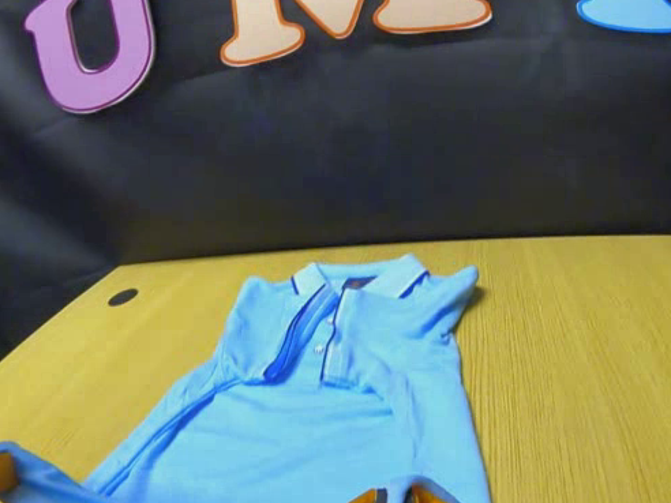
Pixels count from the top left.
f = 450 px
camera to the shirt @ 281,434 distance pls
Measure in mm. Roughly 320 millimeters
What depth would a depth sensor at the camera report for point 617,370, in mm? Roughly 313 millimeters
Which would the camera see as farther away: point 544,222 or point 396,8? Point 544,222
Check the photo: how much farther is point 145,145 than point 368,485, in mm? Roughly 388 millimeters
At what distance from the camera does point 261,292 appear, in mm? Roughly 570 millimeters
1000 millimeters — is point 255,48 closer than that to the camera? Yes
